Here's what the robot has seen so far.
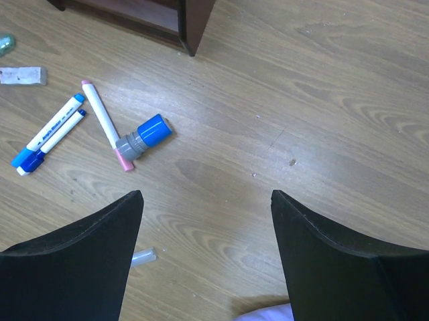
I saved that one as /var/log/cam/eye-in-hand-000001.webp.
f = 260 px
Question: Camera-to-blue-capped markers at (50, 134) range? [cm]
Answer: 32.3

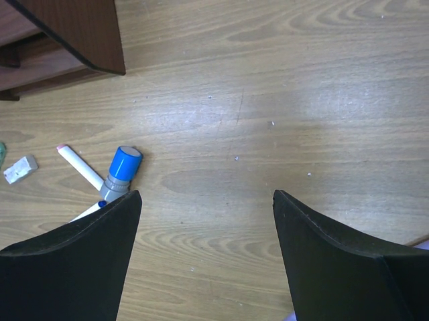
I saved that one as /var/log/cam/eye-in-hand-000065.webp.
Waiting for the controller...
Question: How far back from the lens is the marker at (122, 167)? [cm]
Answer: 28.3

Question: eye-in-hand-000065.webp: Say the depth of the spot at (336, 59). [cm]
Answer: 22.5

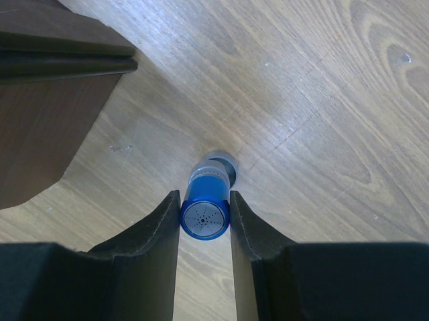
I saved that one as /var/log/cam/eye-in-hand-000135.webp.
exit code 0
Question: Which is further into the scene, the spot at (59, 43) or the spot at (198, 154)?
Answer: spot at (198, 154)

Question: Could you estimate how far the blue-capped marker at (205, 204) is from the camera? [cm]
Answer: 13.3

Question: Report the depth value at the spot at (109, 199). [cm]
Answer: 23.9

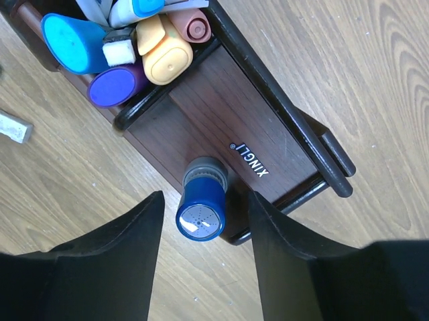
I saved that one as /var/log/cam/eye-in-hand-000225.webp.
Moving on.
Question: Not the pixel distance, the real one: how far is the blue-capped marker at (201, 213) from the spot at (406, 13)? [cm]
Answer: 27.9

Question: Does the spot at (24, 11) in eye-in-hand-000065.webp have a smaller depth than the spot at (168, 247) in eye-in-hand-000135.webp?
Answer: no

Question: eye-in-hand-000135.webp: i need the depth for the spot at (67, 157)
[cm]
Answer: 21.3

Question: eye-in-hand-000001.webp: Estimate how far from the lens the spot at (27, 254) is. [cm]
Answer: 6.7

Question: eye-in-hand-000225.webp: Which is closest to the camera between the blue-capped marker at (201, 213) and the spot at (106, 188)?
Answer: blue-capped marker at (201, 213)

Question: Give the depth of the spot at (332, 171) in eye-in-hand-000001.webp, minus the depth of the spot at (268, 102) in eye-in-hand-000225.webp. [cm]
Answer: 16.2

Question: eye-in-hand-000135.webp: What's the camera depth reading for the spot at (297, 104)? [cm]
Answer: 20.4

